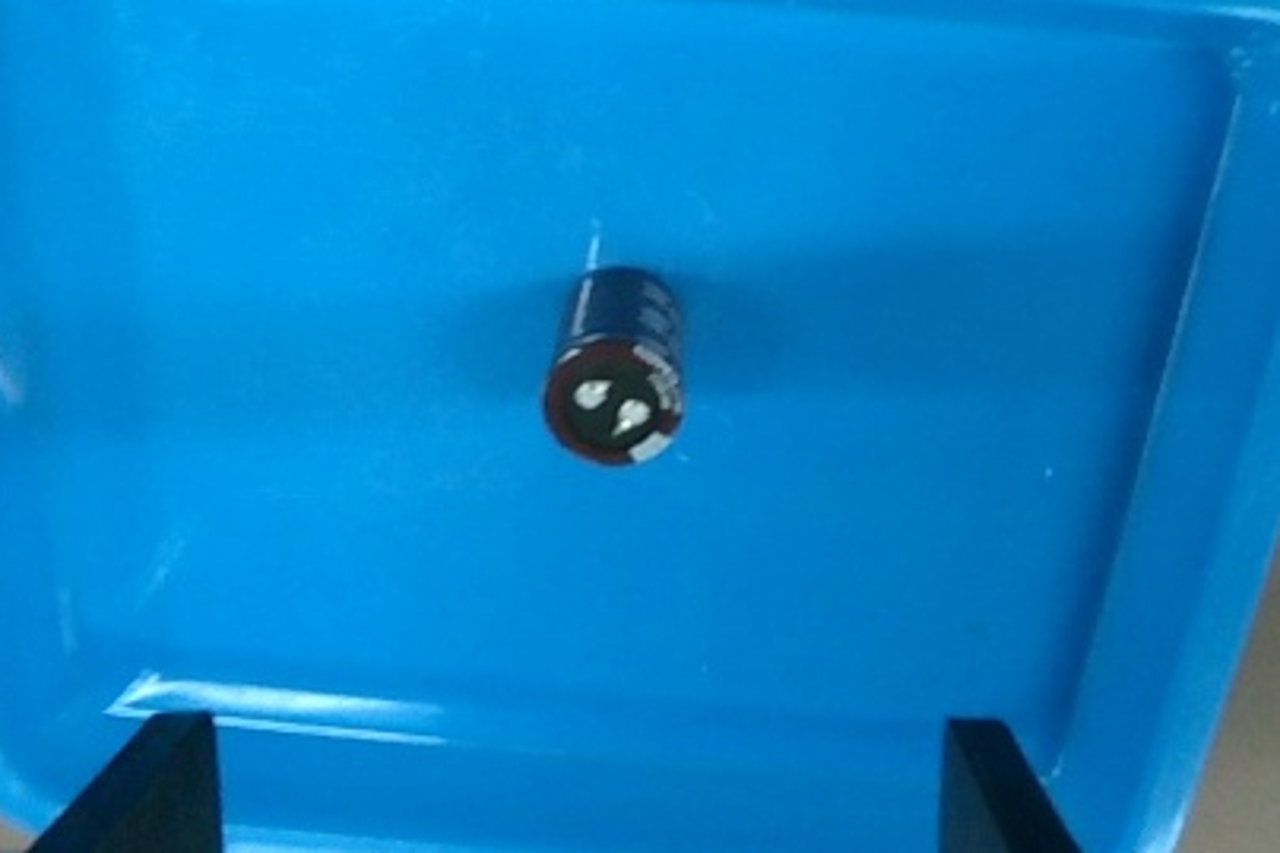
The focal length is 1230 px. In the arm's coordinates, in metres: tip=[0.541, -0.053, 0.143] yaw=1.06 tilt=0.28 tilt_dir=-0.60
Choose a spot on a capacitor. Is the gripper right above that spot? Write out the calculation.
Capacitor: at (616, 378)
Where the gripper would land: (618, 438)
Error right in the image: about 0.000 m
Error up in the image: about 0.014 m
Image right, in the arm's axes = (cos(yaw), sin(yaw)) = (cos(1.06), sin(1.06)) = (0.489, 0.872)
Image up, in the arm's axes = (-sin(yaw), cos(yaw)) = (-0.872, 0.489)
Move = error right * image right + error up * image up = 0.000 * (0.489, 0.872) + 0.014 * (-0.872, 0.489) = (-0.012, 0.007) m
Target = tip + move = (0.541, -0.053) + (-0.012, 0.007) = (0.529, -0.046) m
Distance to move = sqrt((-0.012)^2 + 0.007^2) = 0.014 m
Lined up (within 0.02 m)? 0.014 < 0.02, so yes
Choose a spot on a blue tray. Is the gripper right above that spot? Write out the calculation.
Blue tray: at (236, 163)
Where the gripper would land: (618, 438)
Error right in the image: about -0.091 m
Error up in the image: about 0.050 m
Image right, in the arm's axes = (cos(yaw), sin(yaw)) = (cos(1.06), sin(1.06)) = (0.489, 0.872)
Image up, in the arm's axes = (-sin(yaw), cos(yaw)) = (-0.872, 0.489)
Move = error right * image right + error up * image up = -0.091 * (0.489, 0.872) + 0.050 * (-0.872, 0.489) = (-0.088, -0.055) m
Target = tip + move = (0.541, -0.053) + (-0.088, -0.055) = (0.453, -0.108) m
Distance to move = sqrt((-0.088)^2 + (-0.055)^2) = 0.104 m
Lined up (within 0.02 m)? 0.104 >= 0.02, so no
